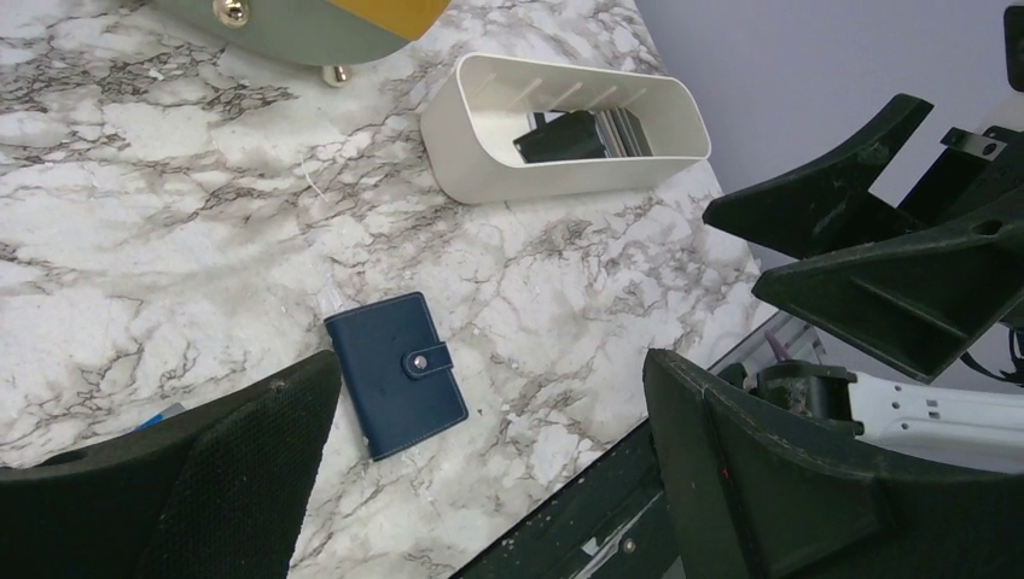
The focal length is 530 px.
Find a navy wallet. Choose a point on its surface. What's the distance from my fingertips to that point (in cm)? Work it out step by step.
Where the fingertips would meet: at (491, 361), depth ~ 14.9 cm
Navy wallet: at (389, 346), depth ~ 37.0 cm
Ahead = object depth - fingertip depth = 37.0 - 14.9 = 22.1 cm
Right of the fingertips ~ -8.3 cm
Down from the fingertips ~ 1.7 cm
Straight-line distance = sqrt(ahead**2 + right**2 + down**2) = sqrt(22.1**2 + (-8.3)**2 + 1.7**2) = 23.7 cm
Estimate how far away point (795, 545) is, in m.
0.07
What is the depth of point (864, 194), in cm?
28.3
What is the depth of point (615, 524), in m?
0.47
